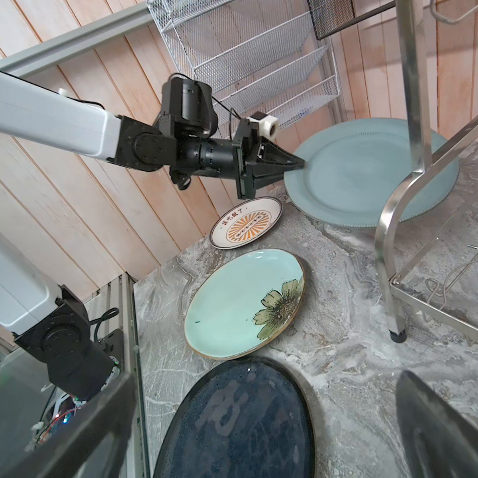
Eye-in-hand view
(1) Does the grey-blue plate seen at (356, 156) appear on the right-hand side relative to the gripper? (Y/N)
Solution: Y
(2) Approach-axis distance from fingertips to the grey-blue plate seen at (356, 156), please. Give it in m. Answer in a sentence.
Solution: Measured along the approach axis, the fingertips are short of the grey-blue plate seen at (356, 156) by 0.357 m.
